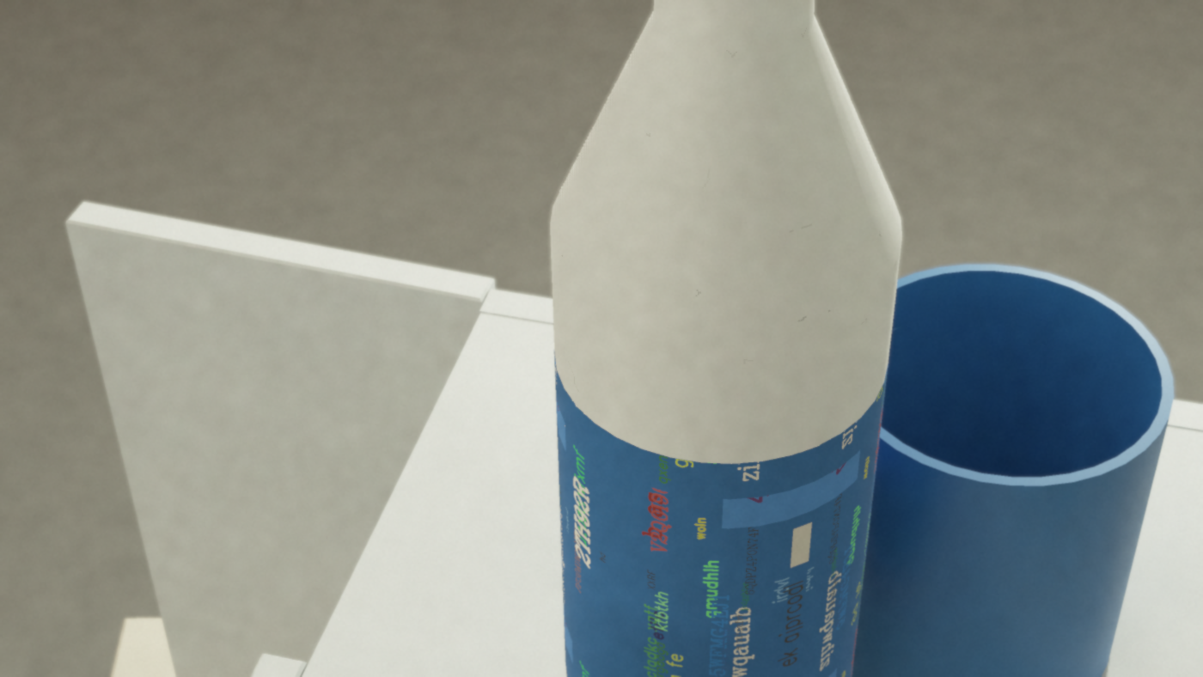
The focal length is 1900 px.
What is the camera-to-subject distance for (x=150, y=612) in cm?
195.8

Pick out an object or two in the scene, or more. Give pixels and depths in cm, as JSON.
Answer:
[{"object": "mug", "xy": [998, 539], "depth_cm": 48.4}]

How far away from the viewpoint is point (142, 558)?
201.5 cm

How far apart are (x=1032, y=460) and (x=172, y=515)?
1.319 ft

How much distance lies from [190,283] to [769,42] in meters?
0.408

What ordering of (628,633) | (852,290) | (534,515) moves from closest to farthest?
1. (852,290)
2. (628,633)
3. (534,515)

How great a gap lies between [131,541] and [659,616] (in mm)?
1682

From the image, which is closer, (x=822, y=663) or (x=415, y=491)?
(x=822, y=663)

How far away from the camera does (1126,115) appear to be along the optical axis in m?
2.628

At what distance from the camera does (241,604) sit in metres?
0.847

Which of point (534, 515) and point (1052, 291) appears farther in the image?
point (534, 515)

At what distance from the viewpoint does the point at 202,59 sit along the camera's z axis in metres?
2.764

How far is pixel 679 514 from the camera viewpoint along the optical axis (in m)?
0.417

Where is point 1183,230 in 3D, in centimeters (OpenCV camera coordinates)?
(74.5, -13.8, 242.8)

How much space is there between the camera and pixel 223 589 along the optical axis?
2.767 feet

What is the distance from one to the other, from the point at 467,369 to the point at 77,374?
5.531 feet

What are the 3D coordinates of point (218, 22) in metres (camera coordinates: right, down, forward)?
(-0.573, -0.473, 2.842)

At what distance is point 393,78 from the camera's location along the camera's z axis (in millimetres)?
2720
